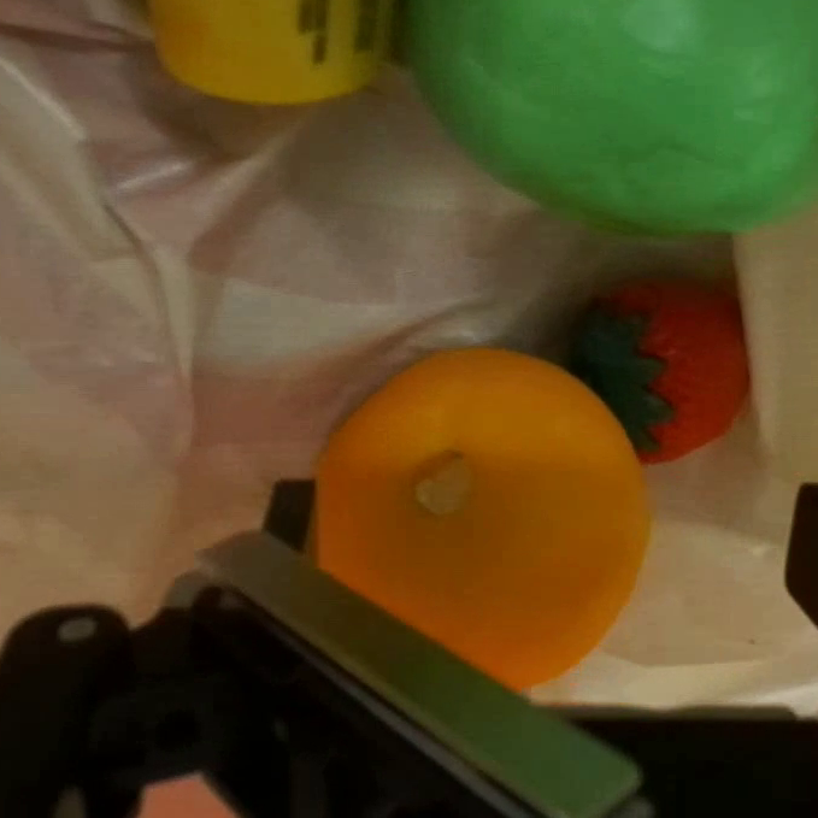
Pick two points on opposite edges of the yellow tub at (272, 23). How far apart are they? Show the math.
Actual size ≈ 3.5 cm
Edge pixels: (151, 28), (392, 28)
Size in pixels = 392 - 151 = 241 px
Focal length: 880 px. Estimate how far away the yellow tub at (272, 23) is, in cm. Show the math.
Depth = focal length × actual size / size in pixels = 880 × 3.5 / 241 = 12.8 cm
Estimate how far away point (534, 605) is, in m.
0.17
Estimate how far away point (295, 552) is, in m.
0.12
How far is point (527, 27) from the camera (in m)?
0.12
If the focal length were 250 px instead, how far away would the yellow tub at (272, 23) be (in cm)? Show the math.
Depth = focal length × actual size / size in pixels = 250 × 3.5 / 241 = 3.6 cm
